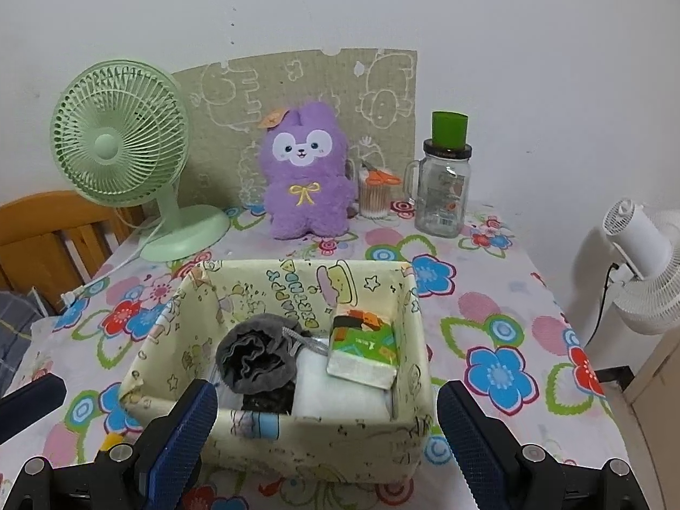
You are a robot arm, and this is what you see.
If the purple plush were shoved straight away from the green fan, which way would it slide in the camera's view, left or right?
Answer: right
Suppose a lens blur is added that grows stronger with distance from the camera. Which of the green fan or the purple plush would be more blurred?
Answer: the purple plush
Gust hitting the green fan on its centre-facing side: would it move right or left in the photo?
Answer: left
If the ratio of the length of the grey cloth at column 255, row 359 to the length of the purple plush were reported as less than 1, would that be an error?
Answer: no
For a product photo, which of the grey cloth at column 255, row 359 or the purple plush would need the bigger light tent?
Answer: the purple plush
